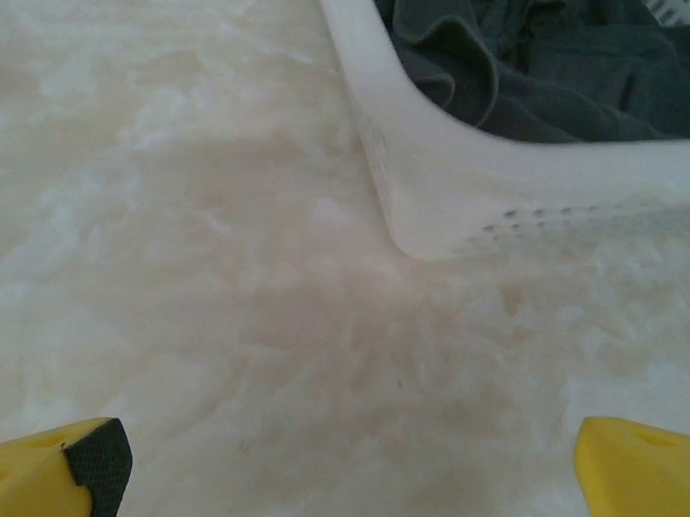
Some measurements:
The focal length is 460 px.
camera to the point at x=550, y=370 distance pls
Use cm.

18.5 cm.

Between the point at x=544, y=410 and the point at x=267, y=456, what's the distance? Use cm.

10.8 cm.

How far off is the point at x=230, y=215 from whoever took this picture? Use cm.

20.5 cm.

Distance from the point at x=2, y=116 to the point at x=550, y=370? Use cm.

27.4 cm.

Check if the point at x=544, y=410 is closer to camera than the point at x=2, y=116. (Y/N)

Y.

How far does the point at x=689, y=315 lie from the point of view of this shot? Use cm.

20.6 cm.

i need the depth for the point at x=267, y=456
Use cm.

15.7 cm.

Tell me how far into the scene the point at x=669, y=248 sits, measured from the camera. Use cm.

22.4 cm.

